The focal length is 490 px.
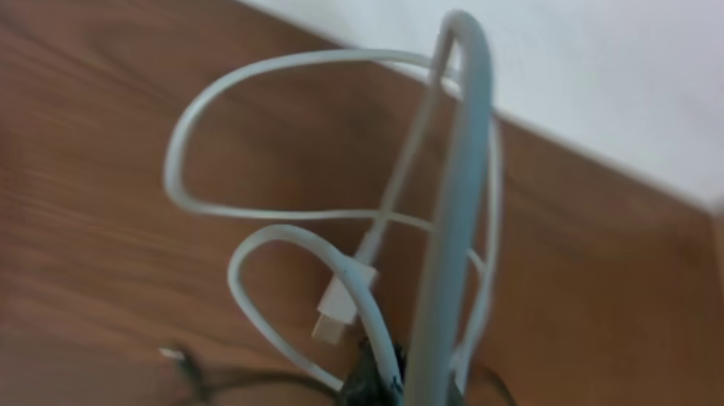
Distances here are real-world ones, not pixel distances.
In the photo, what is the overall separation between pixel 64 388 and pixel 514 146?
0.50 m

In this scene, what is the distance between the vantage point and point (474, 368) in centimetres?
44.7

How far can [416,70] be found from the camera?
57.0 centimetres

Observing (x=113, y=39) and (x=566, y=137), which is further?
(x=566, y=137)

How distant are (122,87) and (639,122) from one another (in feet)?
1.89

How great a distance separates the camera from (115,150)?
40.2 centimetres

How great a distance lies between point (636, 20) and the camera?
46.7 centimetres

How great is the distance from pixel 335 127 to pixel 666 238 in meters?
0.48

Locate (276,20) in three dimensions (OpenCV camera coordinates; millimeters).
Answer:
(-91, -195, 520)

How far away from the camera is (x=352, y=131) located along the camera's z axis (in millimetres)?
500

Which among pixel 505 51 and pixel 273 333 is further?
pixel 505 51

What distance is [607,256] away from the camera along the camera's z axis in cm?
57.3

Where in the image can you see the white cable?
[288,216]

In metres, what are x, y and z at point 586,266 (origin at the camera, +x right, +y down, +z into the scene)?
(0.264, 0.075, 0.553)

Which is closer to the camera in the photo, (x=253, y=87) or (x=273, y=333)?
(x=273, y=333)

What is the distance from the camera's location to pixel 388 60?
552 mm

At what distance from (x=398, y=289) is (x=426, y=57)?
26.7 centimetres

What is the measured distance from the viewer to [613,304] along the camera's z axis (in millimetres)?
546
